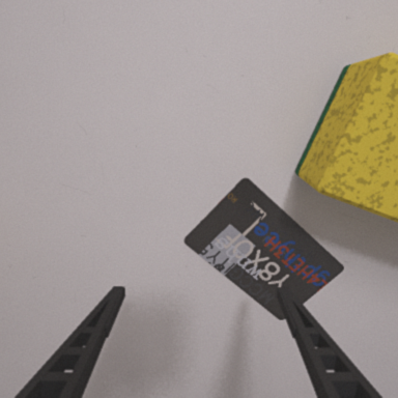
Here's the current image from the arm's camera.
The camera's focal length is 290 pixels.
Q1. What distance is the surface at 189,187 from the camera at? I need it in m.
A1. about 0.162 metres

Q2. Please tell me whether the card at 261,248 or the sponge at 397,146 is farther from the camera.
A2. the card

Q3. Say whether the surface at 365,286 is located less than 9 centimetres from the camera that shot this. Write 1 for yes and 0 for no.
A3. 0

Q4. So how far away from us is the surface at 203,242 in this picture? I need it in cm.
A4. about 17.1 centimetres

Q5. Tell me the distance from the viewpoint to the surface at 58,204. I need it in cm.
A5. about 16.8 centimetres

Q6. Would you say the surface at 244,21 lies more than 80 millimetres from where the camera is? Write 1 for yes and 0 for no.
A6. 1

